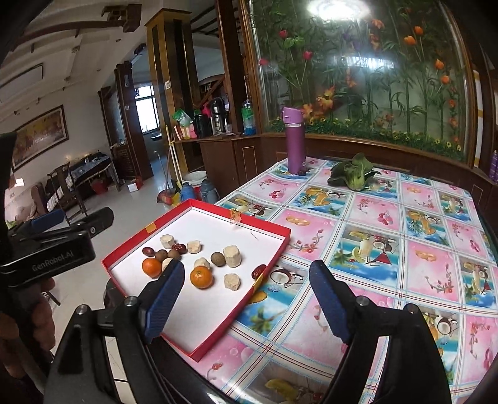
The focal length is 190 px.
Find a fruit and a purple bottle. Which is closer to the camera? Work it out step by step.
Fruit: pixel (201, 277), depth ≈ 25.4 cm
Purple bottle: pixel (293, 117), depth ≈ 52.4 cm
Compare the depths: 25.4 < 52.4
Closer to the camera: fruit
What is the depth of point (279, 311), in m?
0.225
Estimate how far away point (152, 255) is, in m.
0.322
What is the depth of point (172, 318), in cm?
21.8
